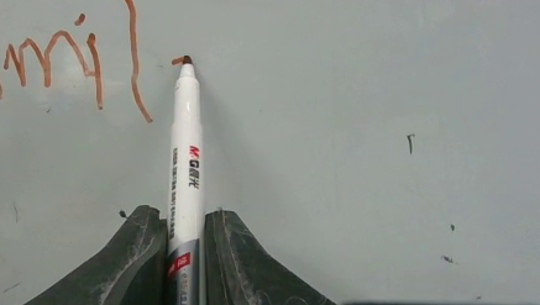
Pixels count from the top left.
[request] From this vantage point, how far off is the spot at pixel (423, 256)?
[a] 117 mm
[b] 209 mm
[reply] b
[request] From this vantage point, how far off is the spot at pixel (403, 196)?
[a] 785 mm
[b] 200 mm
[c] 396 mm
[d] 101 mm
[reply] b
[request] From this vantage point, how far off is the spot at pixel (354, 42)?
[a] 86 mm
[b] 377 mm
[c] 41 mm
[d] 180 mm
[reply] d
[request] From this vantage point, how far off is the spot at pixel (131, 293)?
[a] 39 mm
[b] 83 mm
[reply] b
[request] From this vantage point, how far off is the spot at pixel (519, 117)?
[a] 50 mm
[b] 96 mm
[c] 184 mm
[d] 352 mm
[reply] c
